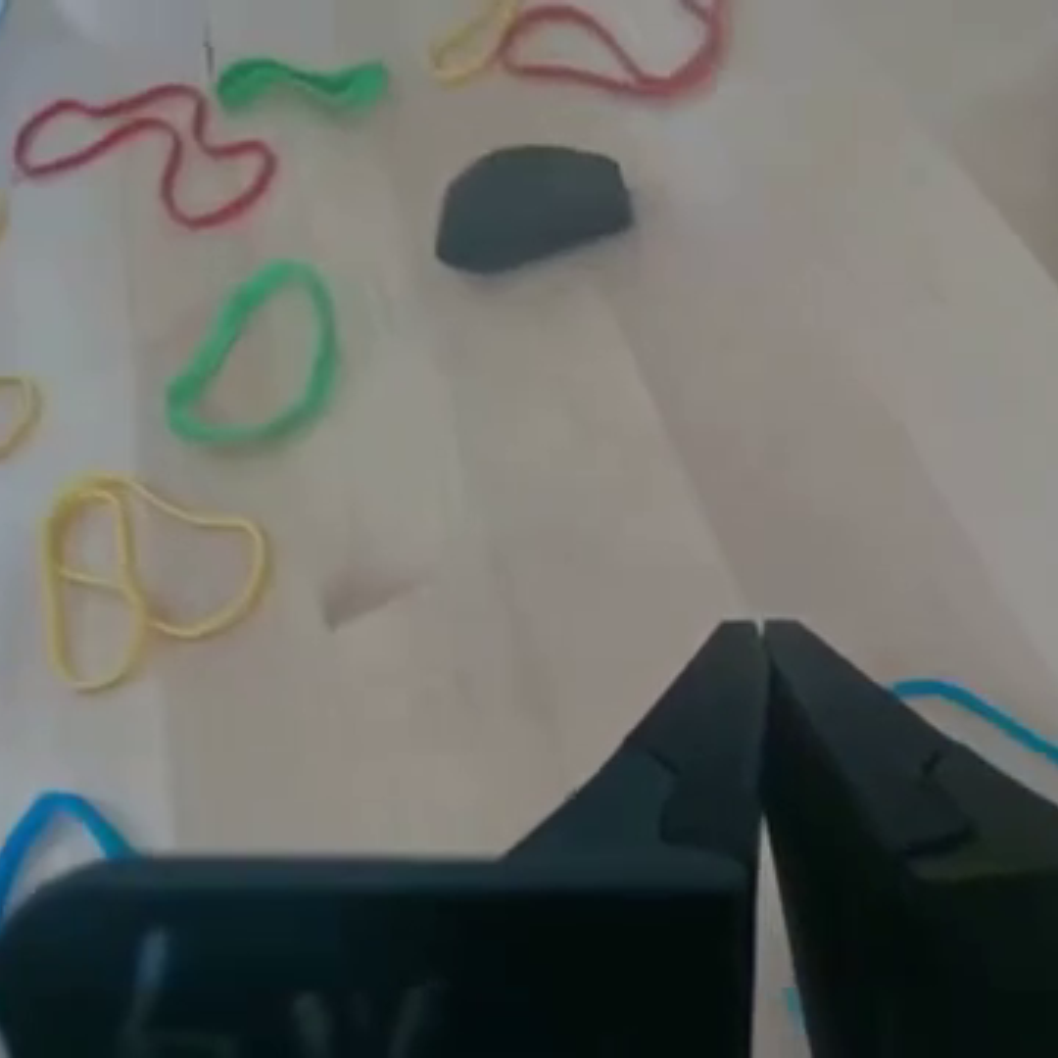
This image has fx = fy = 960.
In the photo, does the small black block at (536,201) lie right or left of the red strip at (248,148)? Answer in JSON. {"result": "right"}
Is the small black block at (536,201) narrow enough to fit between gripper fingers that open to 5cm? Answer in JSON. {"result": true}
